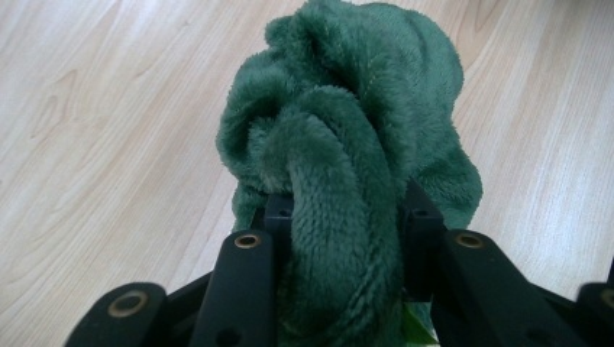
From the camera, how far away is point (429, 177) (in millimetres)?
99

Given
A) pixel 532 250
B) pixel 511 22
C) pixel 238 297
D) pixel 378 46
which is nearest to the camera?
pixel 238 297

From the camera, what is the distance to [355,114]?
0.231ft

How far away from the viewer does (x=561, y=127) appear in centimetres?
21.9

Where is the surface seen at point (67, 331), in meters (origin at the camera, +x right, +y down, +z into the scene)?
(-0.160, 0.106, 0.208)

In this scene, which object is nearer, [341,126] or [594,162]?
[341,126]

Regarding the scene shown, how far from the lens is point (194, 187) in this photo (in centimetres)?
22.3

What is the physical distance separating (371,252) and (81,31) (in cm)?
30.3

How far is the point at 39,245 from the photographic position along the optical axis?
0.722ft

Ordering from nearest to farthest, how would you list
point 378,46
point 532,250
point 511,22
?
point 378,46 → point 532,250 → point 511,22

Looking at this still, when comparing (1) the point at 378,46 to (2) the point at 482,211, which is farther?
(2) the point at 482,211

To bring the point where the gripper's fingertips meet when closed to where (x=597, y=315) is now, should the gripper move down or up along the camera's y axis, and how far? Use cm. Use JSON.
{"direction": "down", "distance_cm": 1.8}

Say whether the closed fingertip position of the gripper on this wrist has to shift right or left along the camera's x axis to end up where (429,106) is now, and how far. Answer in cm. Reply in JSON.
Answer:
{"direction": "right", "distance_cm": 2.7}

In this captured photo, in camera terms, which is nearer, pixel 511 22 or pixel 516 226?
pixel 516 226

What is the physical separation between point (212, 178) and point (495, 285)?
0.646 ft

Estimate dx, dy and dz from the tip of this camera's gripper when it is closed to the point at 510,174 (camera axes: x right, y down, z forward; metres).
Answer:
(0.130, -0.007, 0.101)

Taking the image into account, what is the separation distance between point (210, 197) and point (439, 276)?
0.179 metres

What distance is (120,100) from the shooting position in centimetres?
23.9

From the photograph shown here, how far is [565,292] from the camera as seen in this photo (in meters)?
0.199

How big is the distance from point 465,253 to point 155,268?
8.15 inches

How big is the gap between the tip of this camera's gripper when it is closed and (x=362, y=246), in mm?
52

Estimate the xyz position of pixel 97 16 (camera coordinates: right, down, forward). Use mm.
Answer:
(-171, -129, 255)

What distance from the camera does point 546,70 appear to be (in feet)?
0.748

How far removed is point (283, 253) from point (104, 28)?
0.275m

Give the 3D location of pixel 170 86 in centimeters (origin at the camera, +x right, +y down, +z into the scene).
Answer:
(-10.5, -6.7, 24.0)

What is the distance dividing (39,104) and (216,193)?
0.523 feet

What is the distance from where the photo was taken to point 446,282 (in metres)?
0.067
